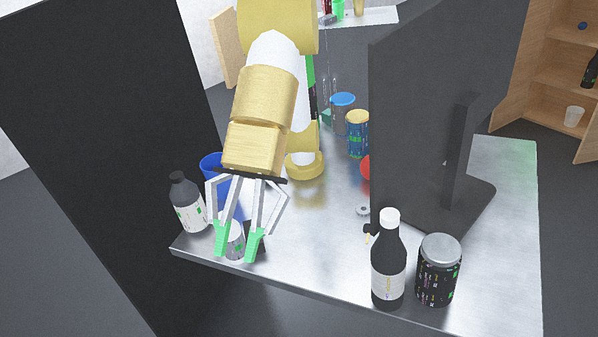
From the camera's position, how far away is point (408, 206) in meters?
0.89

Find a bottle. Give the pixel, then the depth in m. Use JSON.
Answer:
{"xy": [188, 204], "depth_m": 0.853}

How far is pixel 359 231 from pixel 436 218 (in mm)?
173

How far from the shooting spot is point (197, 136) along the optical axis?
1411 mm

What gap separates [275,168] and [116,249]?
90.2cm

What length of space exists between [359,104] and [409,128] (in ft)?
5.78

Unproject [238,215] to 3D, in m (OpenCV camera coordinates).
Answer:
(-0.149, 0.116, 0.952)

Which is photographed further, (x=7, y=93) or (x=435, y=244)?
(x=7, y=93)

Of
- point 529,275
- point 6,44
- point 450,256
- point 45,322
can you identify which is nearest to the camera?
point 450,256

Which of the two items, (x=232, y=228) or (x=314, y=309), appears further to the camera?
(x=314, y=309)

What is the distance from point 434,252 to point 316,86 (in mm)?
1769

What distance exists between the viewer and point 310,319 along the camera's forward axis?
1.59 metres

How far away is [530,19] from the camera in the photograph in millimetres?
1991

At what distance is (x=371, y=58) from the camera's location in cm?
46.2

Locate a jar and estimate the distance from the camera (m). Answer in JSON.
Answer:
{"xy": [437, 269], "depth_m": 0.630}

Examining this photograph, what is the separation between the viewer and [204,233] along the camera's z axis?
3.016ft

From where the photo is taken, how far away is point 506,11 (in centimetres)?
73.1

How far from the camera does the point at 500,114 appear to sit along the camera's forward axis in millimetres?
2318

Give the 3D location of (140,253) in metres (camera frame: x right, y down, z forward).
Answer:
(-0.512, 0.275, 1.244)

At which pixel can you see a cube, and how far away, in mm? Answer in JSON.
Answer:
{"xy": [326, 116], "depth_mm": 1194}
